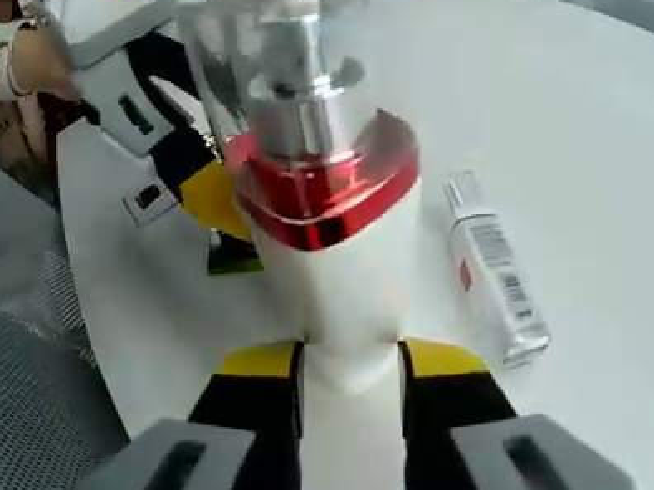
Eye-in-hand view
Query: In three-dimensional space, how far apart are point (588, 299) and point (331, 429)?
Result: approx. 15.8 centimetres
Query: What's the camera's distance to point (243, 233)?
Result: approx. 14.0 centimetres
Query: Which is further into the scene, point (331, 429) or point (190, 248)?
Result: point (190, 248)
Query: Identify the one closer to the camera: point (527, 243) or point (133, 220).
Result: point (527, 243)
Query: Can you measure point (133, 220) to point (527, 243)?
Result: approx. 29.8 centimetres
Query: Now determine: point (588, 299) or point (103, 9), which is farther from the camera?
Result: point (588, 299)
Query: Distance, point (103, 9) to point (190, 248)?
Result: approx. 16.7 centimetres
